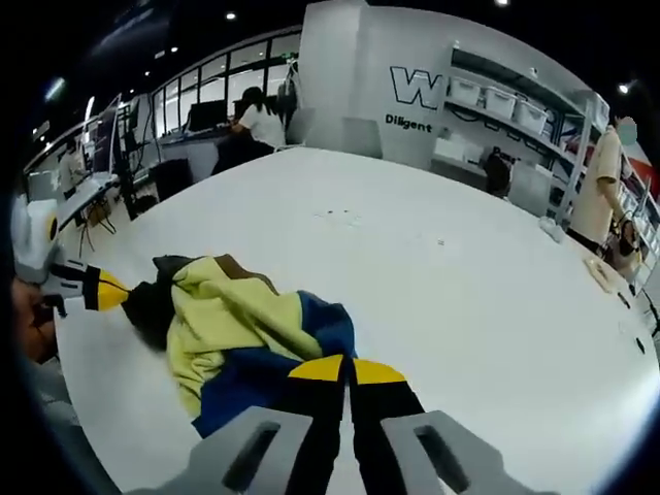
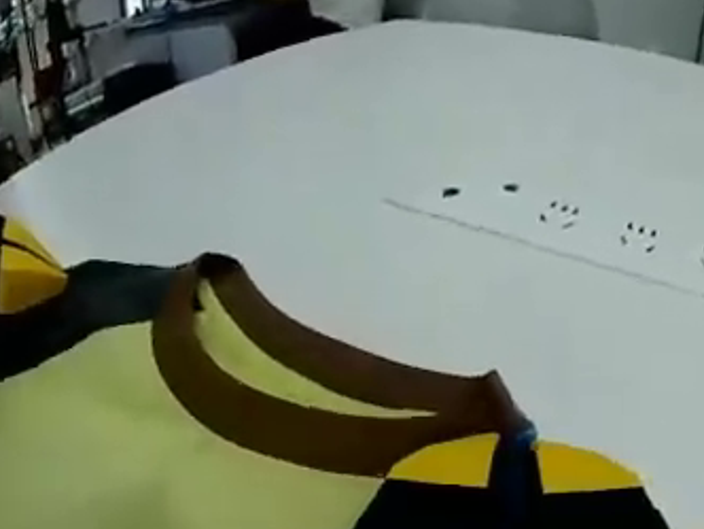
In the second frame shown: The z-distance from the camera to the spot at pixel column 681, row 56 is 1.6 m.
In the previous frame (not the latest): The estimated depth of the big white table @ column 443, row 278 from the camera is 0.3 m.
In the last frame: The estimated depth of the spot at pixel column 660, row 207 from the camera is 0.2 m.
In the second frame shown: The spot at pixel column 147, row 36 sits 2.1 m from the camera.
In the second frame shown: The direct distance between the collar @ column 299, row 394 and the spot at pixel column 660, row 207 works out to 0.2 m.
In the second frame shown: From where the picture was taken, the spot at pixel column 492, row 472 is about 0.1 m away.
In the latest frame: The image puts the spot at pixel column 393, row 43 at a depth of 0.6 m.
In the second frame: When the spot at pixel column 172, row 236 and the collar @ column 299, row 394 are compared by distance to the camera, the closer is the collar @ column 299, row 394.
